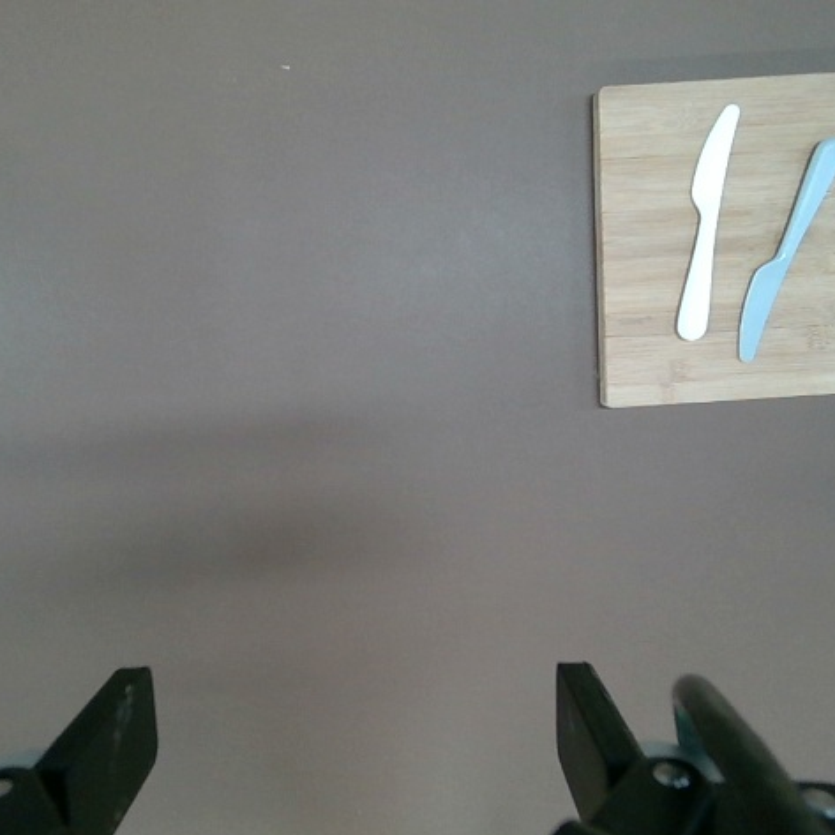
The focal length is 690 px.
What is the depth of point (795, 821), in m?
0.093
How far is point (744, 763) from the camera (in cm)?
11.9
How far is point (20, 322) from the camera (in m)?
0.524
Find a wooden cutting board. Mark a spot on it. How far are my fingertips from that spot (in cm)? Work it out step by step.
Where the fingertips would meet: at (354, 675), depth ~ 16.4 cm
Wooden cutting board: at (643, 353), depth ~ 52.3 cm
Forward = object depth - fingertip depth = 52.3 - 16.4 = 35.9 cm
Right of the fingertips ~ 19.8 cm
Down from the fingertips ~ -11.5 cm
Total distance = sqrt(forward**2 + right**2 + down**2) = sqrt(35.9**2 + 19.8**2 + (-11.5)**2) = 42.6 cm
